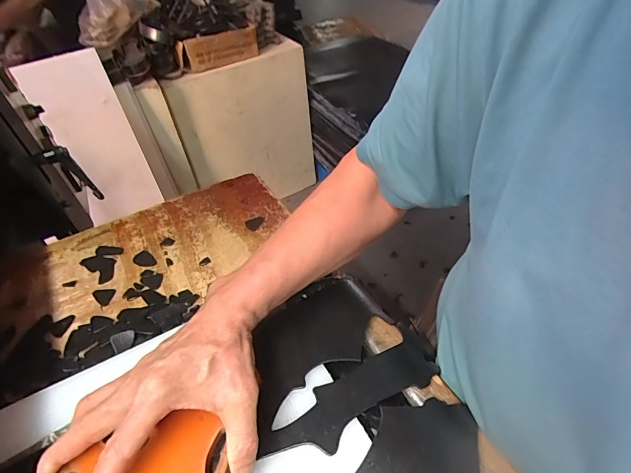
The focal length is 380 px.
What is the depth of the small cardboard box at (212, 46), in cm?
144.2
